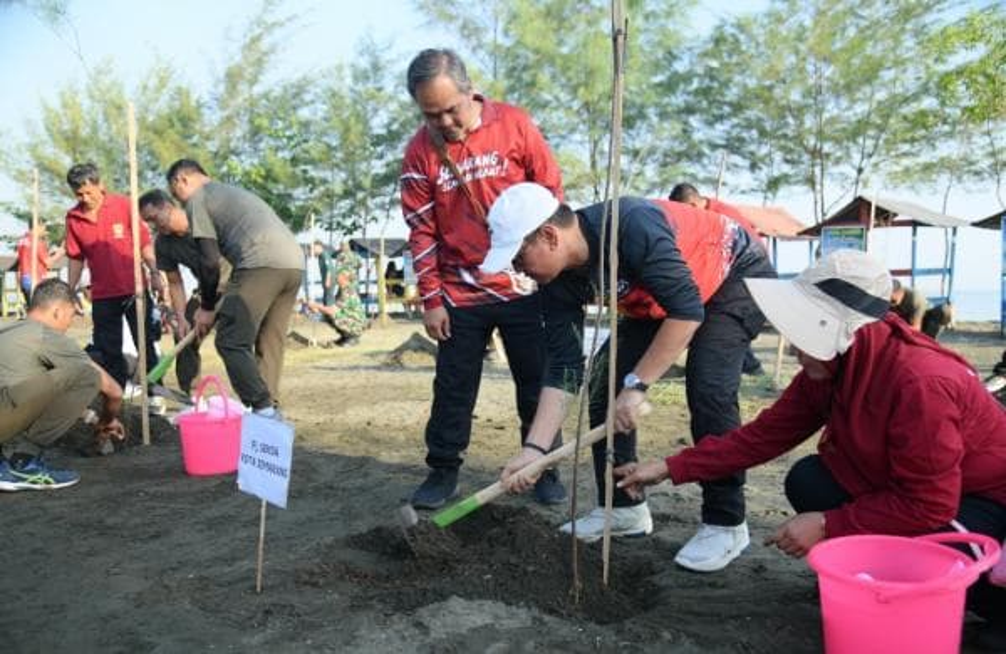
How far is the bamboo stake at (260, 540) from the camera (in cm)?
274.2
